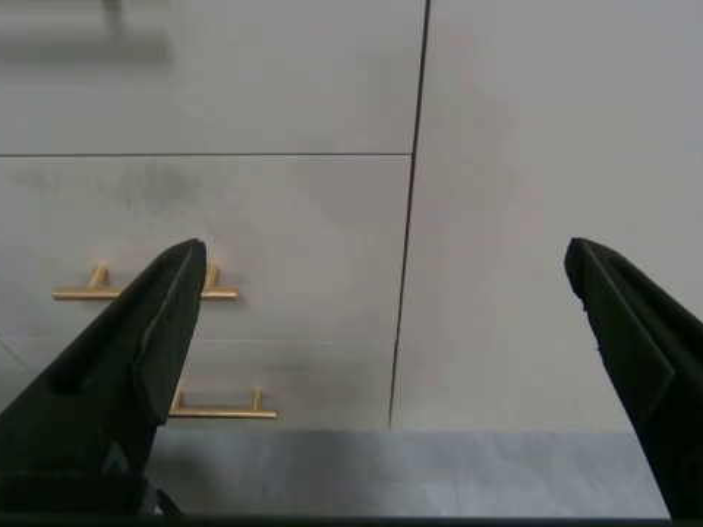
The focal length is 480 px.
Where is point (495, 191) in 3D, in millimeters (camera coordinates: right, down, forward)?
(116, -58, 384)

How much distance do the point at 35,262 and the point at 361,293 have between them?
30.4 cm

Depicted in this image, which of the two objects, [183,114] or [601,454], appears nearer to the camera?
[183,114]

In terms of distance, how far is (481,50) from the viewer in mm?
289

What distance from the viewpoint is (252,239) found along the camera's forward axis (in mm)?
417

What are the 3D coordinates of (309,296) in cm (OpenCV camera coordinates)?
(-4.2, 3.3, 48.5)

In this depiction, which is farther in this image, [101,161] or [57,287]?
[57,287]

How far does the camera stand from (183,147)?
33.8 centimetres

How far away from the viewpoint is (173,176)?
0.36m

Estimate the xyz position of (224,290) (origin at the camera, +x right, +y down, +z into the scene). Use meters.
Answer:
(-0.118, 0.025, 0.447)

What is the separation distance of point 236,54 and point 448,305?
1.080 ft

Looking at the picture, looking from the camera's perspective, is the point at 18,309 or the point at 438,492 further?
the point at 438,492

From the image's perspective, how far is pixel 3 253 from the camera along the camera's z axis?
1.382ft

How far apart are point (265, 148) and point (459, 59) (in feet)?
0.47

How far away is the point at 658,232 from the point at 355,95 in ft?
1.00

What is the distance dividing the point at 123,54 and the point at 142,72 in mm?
14

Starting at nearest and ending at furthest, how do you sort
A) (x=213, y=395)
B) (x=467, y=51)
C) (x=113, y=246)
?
(x=467, y=51) → (x=113, y=246) → (x=213, y=395)

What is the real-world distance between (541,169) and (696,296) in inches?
10.41

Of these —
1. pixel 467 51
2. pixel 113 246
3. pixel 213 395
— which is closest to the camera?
pixel 467 51

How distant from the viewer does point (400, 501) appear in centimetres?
67.3

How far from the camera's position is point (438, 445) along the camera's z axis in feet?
2.35

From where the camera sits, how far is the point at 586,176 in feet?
1.22

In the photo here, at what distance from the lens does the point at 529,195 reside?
38.9 cm
